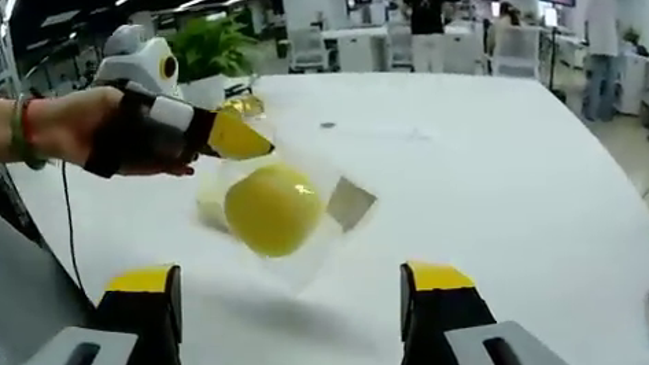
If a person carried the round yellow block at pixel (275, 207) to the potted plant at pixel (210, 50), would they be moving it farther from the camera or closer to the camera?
farther
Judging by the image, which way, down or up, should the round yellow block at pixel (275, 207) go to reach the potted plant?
up
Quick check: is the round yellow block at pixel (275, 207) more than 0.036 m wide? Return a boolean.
true
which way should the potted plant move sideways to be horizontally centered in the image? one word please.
right
